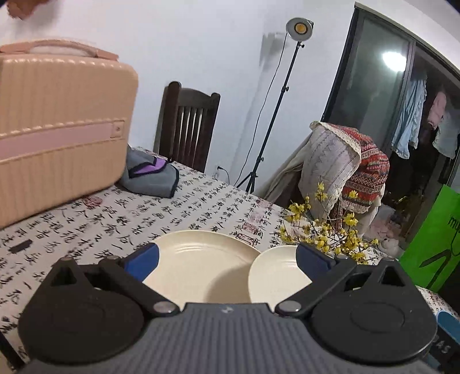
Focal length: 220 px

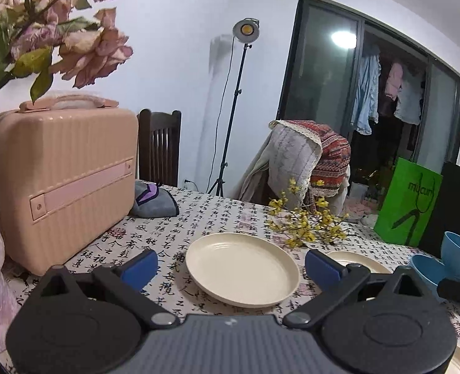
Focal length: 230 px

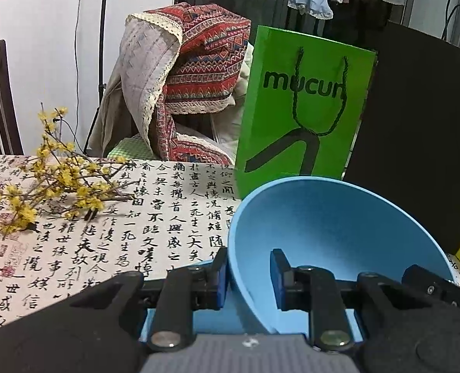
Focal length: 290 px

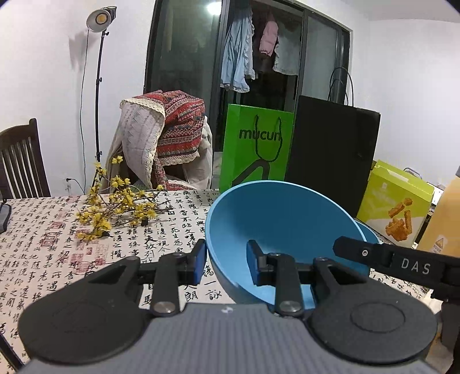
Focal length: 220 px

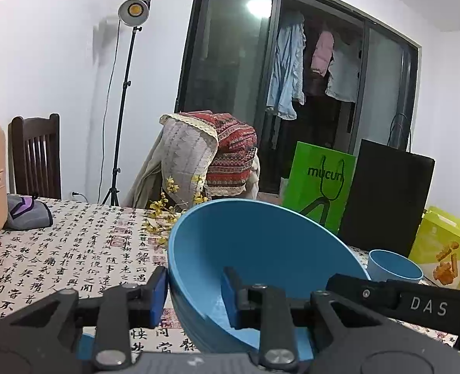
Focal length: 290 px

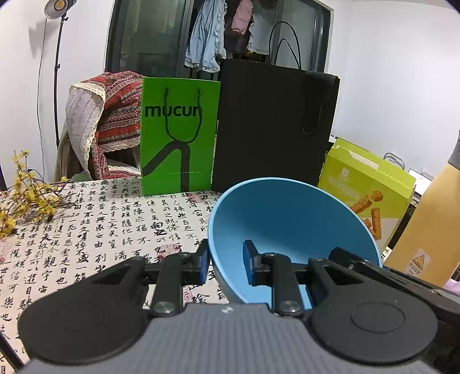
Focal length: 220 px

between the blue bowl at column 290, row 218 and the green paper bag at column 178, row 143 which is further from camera the green paper bag
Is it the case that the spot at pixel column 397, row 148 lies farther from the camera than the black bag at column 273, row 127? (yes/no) yes
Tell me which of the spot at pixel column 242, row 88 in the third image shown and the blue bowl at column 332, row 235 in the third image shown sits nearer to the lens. the blue bowl at column 332, row 235 in the third image shown
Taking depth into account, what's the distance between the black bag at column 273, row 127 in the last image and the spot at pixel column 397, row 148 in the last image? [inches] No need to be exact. 88 in
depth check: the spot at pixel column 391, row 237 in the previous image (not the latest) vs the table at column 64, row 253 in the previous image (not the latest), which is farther the spot at pixel column 391, row 237 in the previous image (not the latest)
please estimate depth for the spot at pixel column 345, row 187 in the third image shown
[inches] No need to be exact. 8 in
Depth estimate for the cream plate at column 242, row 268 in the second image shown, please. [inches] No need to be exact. 16 in
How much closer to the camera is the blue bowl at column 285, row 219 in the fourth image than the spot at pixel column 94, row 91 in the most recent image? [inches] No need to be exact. 20 in
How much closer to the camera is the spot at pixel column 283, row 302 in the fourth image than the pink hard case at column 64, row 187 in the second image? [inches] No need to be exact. 8 in
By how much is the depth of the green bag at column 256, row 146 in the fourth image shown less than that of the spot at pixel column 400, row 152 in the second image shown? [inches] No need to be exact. 93 in
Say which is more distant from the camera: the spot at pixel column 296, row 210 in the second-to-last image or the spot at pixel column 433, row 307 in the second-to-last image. the spot at pixel column 296, row 210 in the second-to-last image
